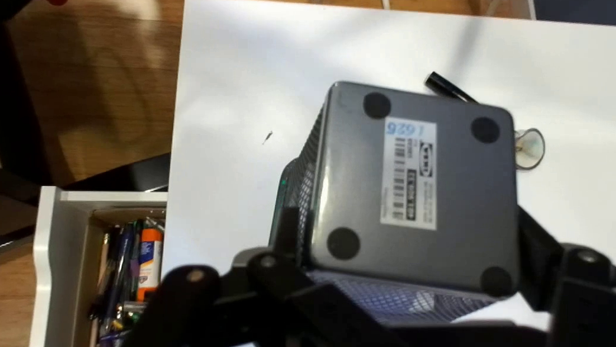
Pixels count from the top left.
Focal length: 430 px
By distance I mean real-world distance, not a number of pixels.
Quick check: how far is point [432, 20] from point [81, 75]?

102.3 centimetres

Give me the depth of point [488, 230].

13.6 centimetres

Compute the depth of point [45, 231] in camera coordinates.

54.5 centimetres

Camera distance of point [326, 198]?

13.6 centimetres

